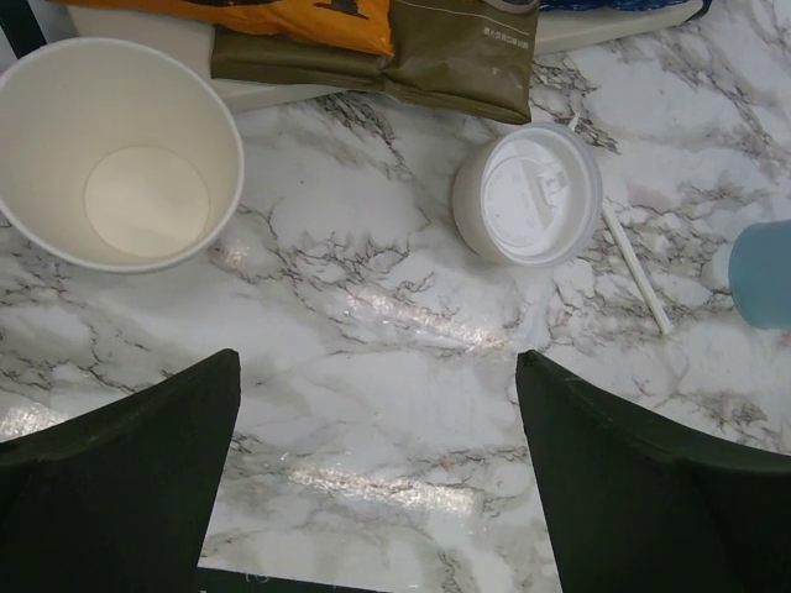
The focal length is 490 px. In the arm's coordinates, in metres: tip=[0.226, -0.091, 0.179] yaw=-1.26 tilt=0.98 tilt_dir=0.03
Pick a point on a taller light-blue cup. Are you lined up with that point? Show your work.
Taller light-blue cup: at (759, 268)
Where the gripper would land if lowered vertically: (285, 345)
Offset right in the image ≈ 0.417 m
Offset up in the image ≈ 0.066 m
Image right, in the arm's axes = (cos(yaw), sin(yaw)) = (cos(-1.26), sin(-1.26)) = (0.306, -0.952)
Image up, in the arm's axes = (-sin(yaw), cos(yaw)) = (0.952, 0.306)
Move = offset right · image right + offset up · image up = 0.417 · (0.306, -0.952) + 0.066 · (0.952, 0.306) = (0.190, -0.377) m
Goal = tip + move = (0.226, -0.091) + (0.190, -0.377) = (0.416, -0.468) m
Length of the move = √(0.190² + (-0.377)²) = 0.422 m
Lined up (within 0.02 m)? 0.422 ≥ 0.02, so no
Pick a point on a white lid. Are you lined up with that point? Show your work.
White lid: at (541, 179)
Where the gripper would land if lowered vertically: (285, 345)
Offset right in the image ≈ 0.156 m
Offset up in the image ≈ 0.109 m
Image right, in the arm's axes = (cos(yaw), sin(yaw)) = (cos(-1.26), sin(-1.26)) = (0.306, -0.952)
Image up, in the arm's axes = (-sin(yaw), cos(yaw)) = (0.952, 0.306)
Move = offset right · image right + offset up · image up = 0.156 · (0.306, -0.952) + 0.109 · (0.952, 0.306) = (0.152, -0.115) m
Goal = tip + move = (0.226, -0.091) + (0.152, -0.115) = (0.378, -0.206) m
Length of the move = √(0.152² + (-0.115)²) = 0.191 m
Lined up (within 0.02 m)? 0.191 ≥ 0.02, so no
